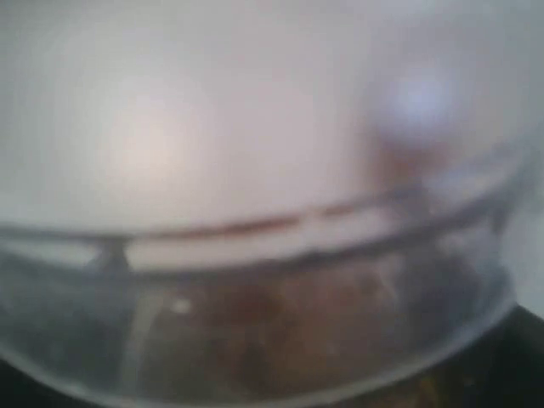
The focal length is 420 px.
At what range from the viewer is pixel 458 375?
0.067 m

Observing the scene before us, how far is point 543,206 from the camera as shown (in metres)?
0.265

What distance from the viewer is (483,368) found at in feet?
0.219

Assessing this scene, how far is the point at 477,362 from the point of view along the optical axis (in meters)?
0.069

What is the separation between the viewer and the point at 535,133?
0.347 m

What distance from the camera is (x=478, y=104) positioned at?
1.266 ft

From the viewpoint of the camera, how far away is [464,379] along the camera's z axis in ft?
0.215

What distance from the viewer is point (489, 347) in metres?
0.074

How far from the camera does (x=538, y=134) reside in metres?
0.344
